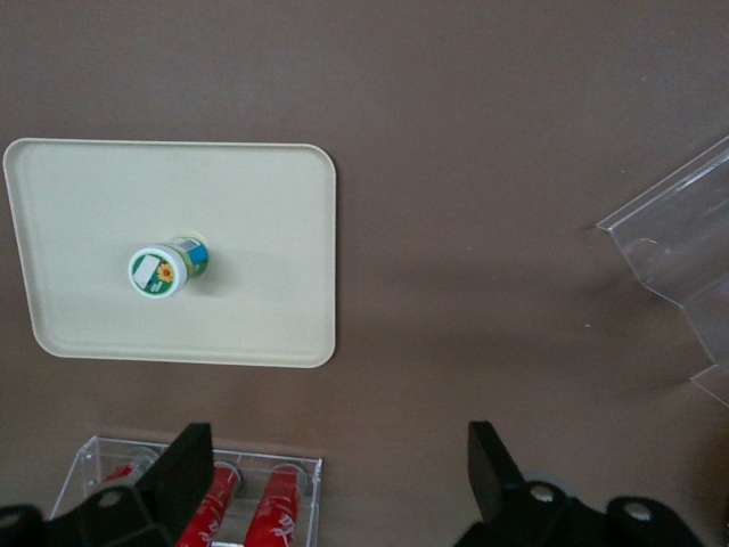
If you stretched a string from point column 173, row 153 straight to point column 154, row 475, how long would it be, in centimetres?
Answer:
My estimate is 46.8 centimetres.
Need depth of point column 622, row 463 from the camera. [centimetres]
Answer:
57.6 centimetres from the camera.
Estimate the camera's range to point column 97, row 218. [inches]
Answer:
Roughly 20.5 inches.
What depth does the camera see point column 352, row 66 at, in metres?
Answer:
0.471 metres from the camera.
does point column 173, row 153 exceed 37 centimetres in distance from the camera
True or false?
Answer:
true
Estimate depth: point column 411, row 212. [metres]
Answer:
About 0.506 metres.
